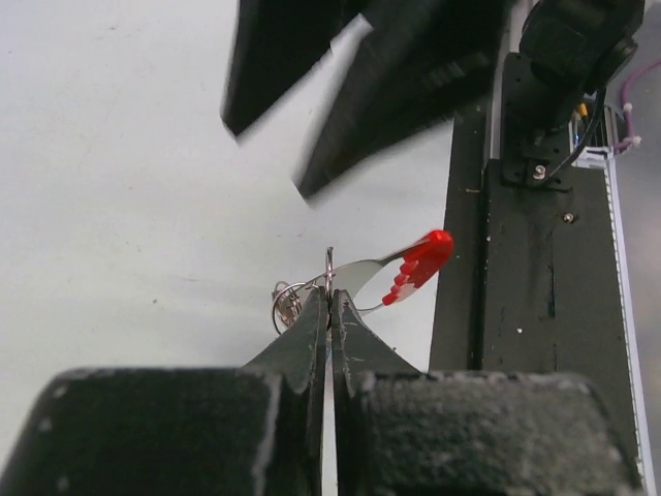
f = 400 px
Which one is more in the foreground, the spot at pixel [315, 30] or the spot at pixel [177, 257]?
spot at pixel [315, 30]
At what distance from the camera does the spot at pixel [147, 188] appear? In inches, please. Digits only.
16.5
Quick sanity check: the spot at pixel [90, 159] more than 10 inches out from the camera? (yes/no)
yes
Please tell me the depth of the spot at pixel [292, 185] as seen from the camera. In inches, please. Digits only.
16.5
Compare the depth of the spot at pixel [56, 130] and the spot at pixel [215, 296]. Which is farther?
spot at pixel [56, 130]
